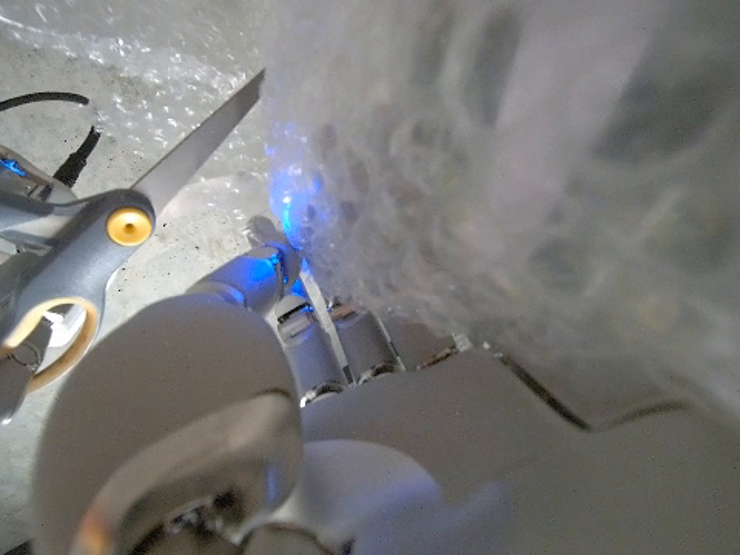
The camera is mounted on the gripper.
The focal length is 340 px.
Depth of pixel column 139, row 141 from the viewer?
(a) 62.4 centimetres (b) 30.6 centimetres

a

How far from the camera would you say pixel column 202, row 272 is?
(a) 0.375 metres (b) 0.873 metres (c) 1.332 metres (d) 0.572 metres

b

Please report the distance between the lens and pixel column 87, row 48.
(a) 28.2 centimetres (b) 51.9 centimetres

b

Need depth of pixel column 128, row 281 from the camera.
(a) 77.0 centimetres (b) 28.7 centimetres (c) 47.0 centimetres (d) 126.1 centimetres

a

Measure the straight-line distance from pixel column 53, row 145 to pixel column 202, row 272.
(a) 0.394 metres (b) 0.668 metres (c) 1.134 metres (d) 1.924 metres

a

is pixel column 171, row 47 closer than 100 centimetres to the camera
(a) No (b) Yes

b

